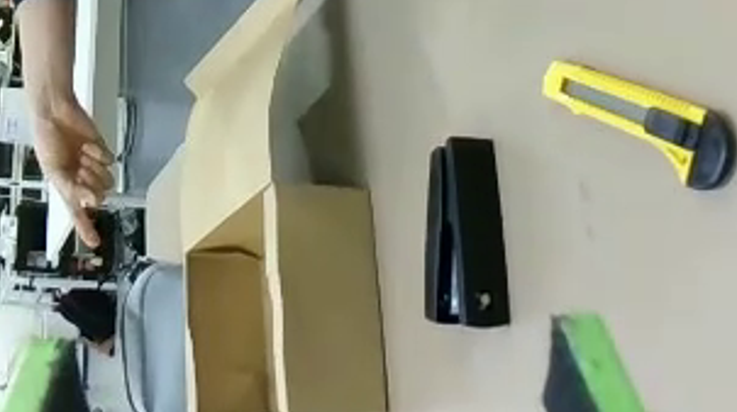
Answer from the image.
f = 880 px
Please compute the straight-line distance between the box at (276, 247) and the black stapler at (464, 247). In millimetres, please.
172 millimetres or so.
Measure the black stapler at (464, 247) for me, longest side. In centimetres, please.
11.8 centimetres or so.
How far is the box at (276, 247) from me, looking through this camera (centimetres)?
About 65.2 centimetres from the camera.
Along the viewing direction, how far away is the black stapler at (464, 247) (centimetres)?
The camera is 52.5 centimetres from the black stapler at (464, 247).
